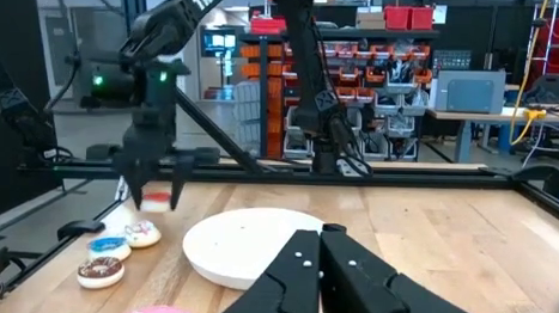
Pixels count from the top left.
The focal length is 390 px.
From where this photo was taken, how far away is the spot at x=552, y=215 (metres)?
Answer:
Roughly 0.617 metres from the viewpoint.
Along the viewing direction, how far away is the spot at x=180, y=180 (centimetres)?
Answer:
Somewhere near 55.1 centimetres.
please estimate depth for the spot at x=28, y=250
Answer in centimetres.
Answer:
213.8 centimetres, roughly.
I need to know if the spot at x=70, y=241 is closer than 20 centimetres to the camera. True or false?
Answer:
false
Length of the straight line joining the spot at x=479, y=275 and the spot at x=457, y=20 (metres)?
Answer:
That's roughly 4.484 metres.
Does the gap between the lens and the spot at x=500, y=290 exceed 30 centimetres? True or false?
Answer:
true
